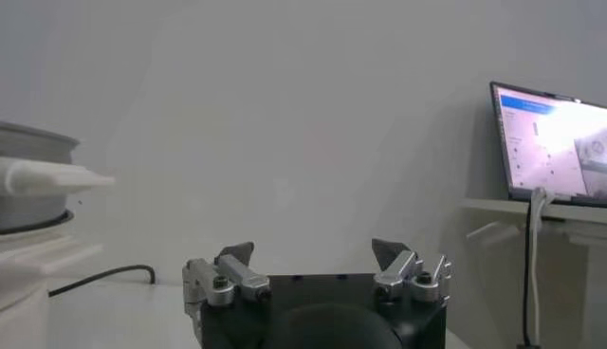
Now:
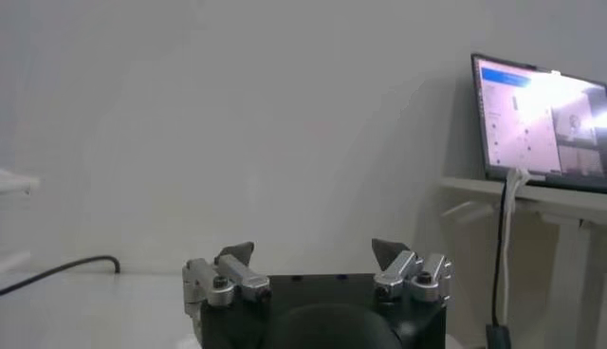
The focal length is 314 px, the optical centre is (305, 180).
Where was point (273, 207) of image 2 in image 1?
[300, 224]
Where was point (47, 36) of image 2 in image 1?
[108, 65]
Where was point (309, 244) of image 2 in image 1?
[334, 262]
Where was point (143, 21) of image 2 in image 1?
[189, 52]
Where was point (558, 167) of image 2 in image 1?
[583, 191]
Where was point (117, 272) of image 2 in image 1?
[152, 282]
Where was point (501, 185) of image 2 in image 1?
[525, 204]
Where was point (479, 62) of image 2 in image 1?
[498, 89]
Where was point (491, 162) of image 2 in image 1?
[514, 184]
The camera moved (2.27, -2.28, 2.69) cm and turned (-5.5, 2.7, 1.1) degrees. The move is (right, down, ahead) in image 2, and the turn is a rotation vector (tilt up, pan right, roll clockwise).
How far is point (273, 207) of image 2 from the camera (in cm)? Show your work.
Same point in image 1: (300, 224)
Lens distortion: small
With the camera's turn undone = (300, 224) rotated by (5.5, -2.7, -1.1) degrees = (286, 194)
Shift in x = 286 - 273 = 13 px
Pixels from centre = 286 - 305 = -19 px
Depth = (focal length * move right - pixels from centre * move ahead) / shift = (314 * 2.27 - (-19) * 2.69) / 13 = (712.78 - (-51.11)) / 13 = 763.89 / 13 = 58.8 cm
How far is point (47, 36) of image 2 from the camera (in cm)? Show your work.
Same point in image 1: (108, 65)
Lens distortion: small
With the camera's turn undone = (108, 65) rotated by (5.5, -2.7, -1.1) degrees = (75, 29)
Shift in x = 75 - 47 = 28 px
Pixels from centre = 75 - 305 = -230 px
Depth = (focal length * move right - pixels from centre * move ahead) / shift = (314 * 2.27 - (-230) * 2.69) / 28 = (712.78 - (-618.7)) / 28 = 1331.48 / 28 = 47.6 cm
